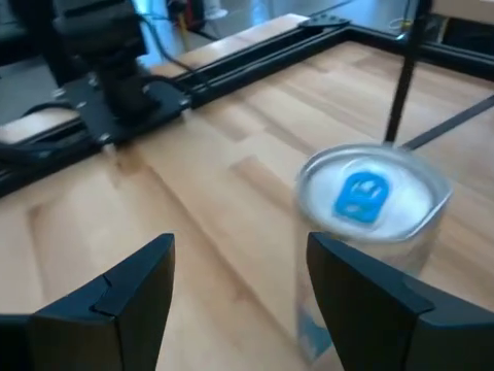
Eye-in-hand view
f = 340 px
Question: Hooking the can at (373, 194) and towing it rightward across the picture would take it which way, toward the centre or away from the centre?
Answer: away from the centre

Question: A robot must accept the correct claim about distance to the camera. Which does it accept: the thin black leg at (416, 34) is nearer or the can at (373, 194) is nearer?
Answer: the can is nearer

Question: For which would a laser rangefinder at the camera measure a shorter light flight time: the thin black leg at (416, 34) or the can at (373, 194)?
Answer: the can

